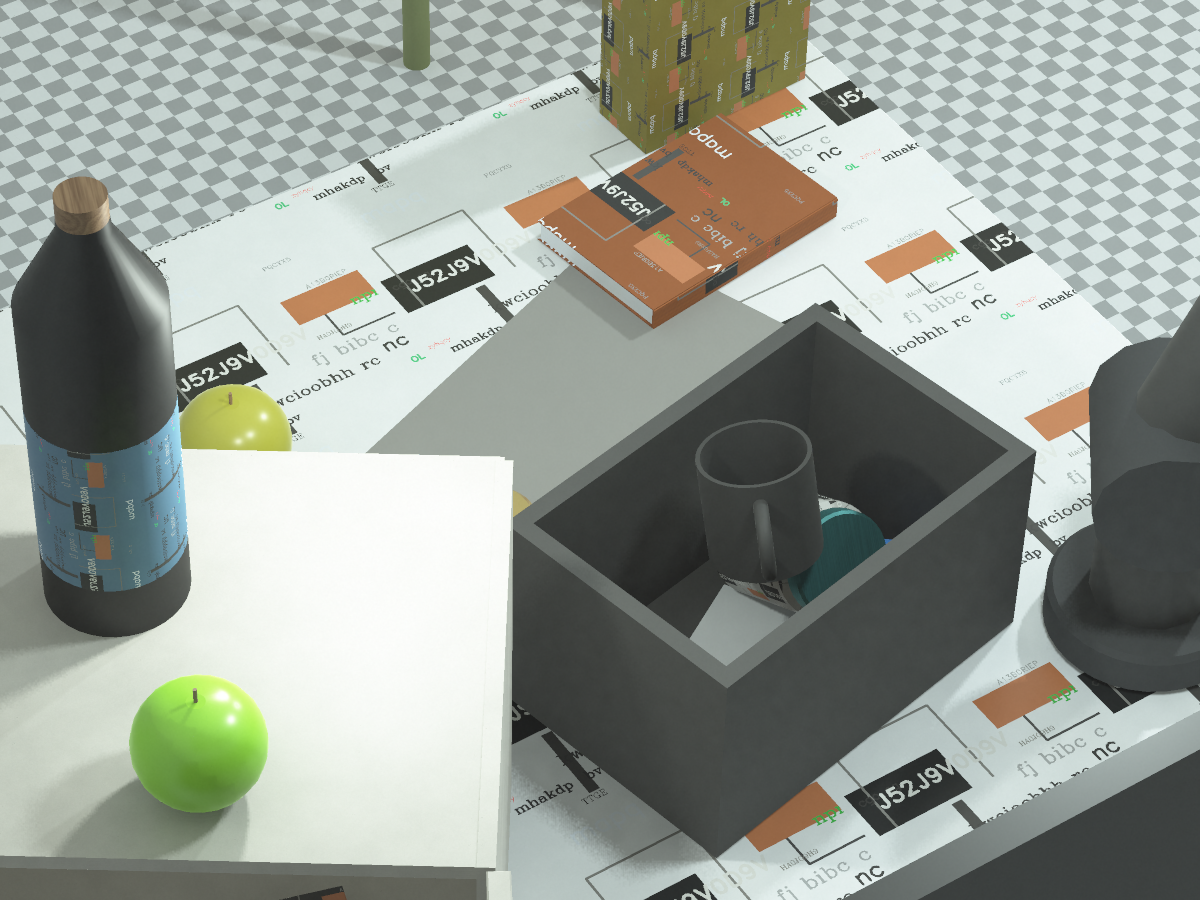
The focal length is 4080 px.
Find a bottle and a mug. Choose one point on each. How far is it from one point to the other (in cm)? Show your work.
Bottle: at (101, 422), depth ~ 228.1 cm
Mug: at (759, 501), depth ~ 265.2 cm
Offset in the image plane ~ 38.5 cm
Depth offset = 265.2 - 228.1 = 37.1 cm
Straight-line distance = sqrt(offset in the image plane**2 + depth offset**2) = sqrt(38.5**2 + 37.1**2) = 53.5 cm
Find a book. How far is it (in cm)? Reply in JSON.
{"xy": [687, 220], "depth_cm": 309.8}
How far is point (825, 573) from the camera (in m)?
2.748
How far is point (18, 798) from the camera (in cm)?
232.1
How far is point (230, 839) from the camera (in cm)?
230.3
